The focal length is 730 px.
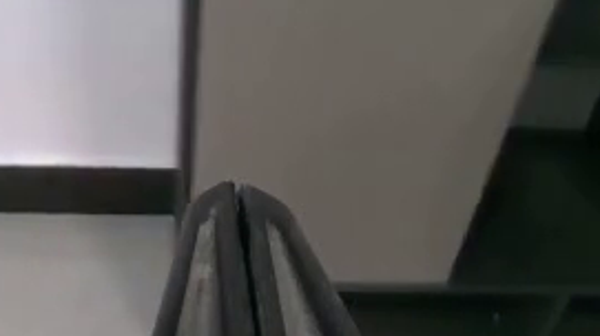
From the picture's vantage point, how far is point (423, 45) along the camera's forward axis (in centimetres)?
39.4

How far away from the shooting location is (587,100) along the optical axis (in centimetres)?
66.2

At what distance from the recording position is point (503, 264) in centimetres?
52.6

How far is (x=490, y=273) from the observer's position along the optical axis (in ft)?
1.694

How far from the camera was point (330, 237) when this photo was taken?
471 mm

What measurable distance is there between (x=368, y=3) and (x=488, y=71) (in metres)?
0.081

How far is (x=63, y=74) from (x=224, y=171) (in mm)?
247

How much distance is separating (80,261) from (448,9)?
0.388 metres

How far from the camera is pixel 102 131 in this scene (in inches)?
25.05

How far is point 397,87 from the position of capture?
16.05 inches

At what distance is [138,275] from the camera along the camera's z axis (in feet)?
2.017

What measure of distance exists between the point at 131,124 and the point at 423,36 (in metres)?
0.326

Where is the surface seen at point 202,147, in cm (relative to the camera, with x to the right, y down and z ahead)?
(-5.6, -1.2, 41.0)

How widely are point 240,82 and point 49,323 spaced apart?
0.976 ft

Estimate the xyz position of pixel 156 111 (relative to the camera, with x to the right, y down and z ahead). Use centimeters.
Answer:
(-12.7, -4.9, 63.4)

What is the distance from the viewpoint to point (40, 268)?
1.984ft

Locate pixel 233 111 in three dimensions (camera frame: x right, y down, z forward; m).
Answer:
(-0.037, -0.030, 0.400)

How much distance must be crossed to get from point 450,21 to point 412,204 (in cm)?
12.1
